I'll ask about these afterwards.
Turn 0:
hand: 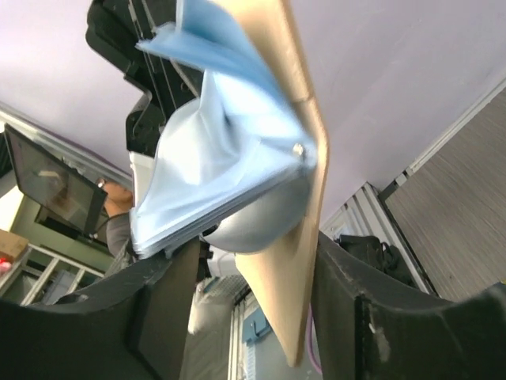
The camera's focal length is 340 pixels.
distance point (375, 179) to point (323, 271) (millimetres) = 737
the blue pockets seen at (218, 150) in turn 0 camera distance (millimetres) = 112
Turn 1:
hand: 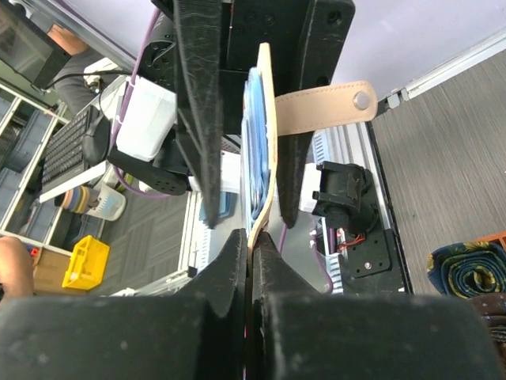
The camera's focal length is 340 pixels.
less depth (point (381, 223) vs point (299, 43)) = point (299, 43)
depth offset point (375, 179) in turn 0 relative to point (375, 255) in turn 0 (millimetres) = 302
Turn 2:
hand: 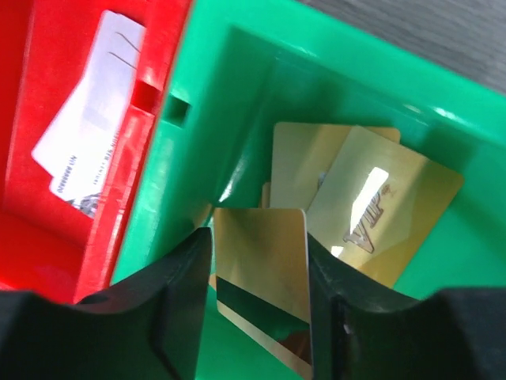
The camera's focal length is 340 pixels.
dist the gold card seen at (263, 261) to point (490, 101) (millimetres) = 88
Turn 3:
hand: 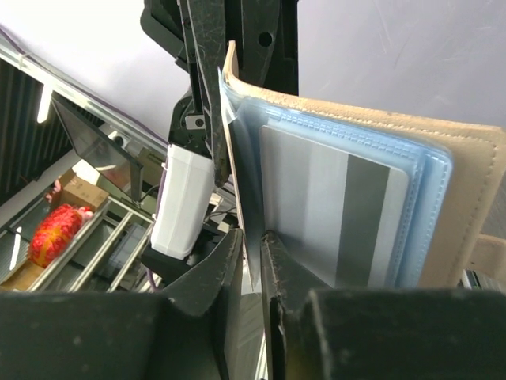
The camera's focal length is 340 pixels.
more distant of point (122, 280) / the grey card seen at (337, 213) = point (122, 280)
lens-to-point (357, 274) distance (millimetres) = 122
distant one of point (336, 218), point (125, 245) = point (125, 245)
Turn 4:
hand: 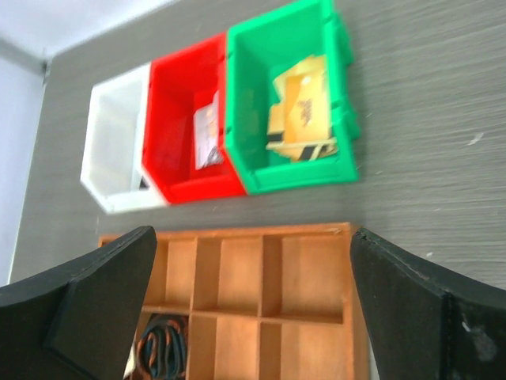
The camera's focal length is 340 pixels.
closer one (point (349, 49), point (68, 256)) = point (349, 49)
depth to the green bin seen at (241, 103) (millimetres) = 370
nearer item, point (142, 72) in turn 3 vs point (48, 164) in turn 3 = point (142, 72) in turn 3
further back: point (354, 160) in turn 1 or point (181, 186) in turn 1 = point (354, 160) in turn 1
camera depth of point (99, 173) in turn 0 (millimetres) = 756
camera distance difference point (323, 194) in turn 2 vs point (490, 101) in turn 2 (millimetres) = 78
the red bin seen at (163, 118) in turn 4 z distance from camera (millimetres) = 440
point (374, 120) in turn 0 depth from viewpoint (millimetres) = 721
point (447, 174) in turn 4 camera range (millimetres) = 309
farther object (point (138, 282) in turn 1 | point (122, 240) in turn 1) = point (122, 240) in turn 1
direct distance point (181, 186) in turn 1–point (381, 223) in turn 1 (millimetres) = 332
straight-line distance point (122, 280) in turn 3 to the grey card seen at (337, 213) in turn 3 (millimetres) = 4229
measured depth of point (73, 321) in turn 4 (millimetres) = 85
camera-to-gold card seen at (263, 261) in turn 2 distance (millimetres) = 132
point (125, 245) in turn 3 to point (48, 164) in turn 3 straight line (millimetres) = 1439
